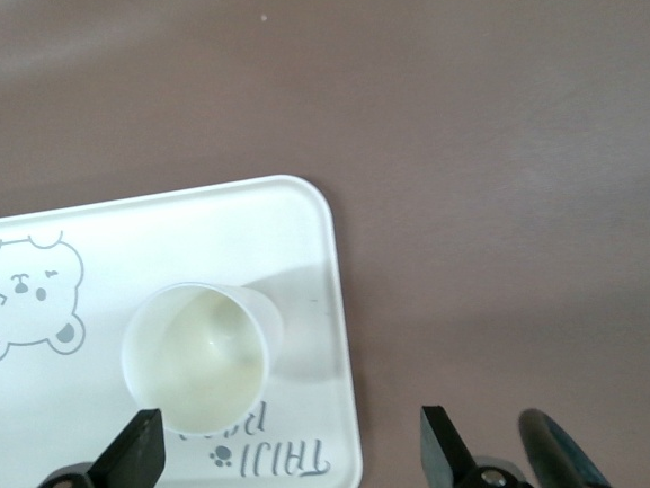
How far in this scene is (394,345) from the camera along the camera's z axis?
0.927 feet

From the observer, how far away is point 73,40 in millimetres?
316

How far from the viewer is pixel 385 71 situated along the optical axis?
11.29 inches

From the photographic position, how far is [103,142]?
12.29 inches

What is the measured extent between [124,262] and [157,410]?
191 millimetres

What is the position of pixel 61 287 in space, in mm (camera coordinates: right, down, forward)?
(-194, 32, 316)

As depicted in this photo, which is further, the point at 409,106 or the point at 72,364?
the point at 72,364

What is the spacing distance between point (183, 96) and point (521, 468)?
1.091 ft

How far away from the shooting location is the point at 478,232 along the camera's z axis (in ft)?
0.910

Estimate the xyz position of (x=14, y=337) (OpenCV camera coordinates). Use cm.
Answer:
(-23.4, 7.0, 32.1)

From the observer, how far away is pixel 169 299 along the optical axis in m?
0.251

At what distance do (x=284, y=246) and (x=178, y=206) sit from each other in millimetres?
81

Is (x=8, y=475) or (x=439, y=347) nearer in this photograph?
(x=439, y=347)

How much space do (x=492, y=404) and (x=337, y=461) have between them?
0.107 metres

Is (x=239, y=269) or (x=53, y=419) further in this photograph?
(x=53, y=419)

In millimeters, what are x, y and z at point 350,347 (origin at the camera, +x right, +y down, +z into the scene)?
(17, 68, 287)

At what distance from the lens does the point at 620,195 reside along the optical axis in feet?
0.875

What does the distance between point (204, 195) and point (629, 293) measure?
27.7 cm

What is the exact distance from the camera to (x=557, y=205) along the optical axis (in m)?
0.271

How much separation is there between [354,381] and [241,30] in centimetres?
24.9

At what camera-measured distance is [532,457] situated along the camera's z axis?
0.115 metres
